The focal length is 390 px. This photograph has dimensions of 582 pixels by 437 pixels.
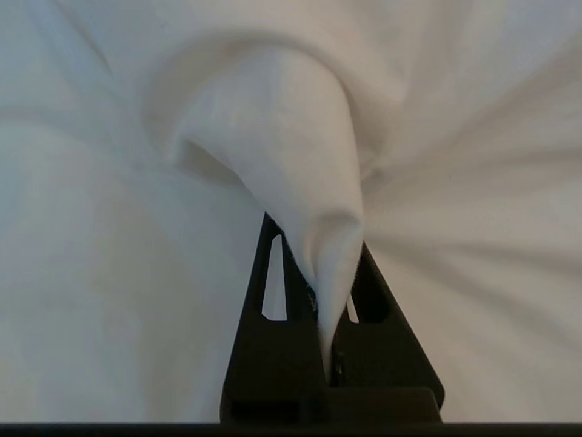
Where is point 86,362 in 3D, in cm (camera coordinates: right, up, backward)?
(-9.8, -6.9, -18.4)

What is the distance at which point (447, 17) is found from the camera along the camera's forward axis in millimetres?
157

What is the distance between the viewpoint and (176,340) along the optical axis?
17.7 cm

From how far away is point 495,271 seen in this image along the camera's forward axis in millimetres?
155

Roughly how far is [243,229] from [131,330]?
0.244 ft

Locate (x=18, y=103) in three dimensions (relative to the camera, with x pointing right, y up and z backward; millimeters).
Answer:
(-138, 58, -193)

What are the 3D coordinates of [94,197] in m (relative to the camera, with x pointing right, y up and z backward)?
(-0.095, 0.010, -0.186)

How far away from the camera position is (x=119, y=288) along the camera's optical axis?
0.604ft

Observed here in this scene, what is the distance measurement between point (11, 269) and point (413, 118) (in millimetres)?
198

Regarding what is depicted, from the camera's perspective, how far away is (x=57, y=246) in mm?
188

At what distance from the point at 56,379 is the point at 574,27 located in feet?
0.89

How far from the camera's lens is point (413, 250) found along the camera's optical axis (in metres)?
0.15

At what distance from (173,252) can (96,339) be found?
2.32 inches

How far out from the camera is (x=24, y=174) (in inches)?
7.55

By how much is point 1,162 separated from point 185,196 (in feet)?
0.34

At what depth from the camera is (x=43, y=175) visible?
0.19 m

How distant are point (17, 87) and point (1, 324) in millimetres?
120

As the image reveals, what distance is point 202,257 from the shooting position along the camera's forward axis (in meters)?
0.17
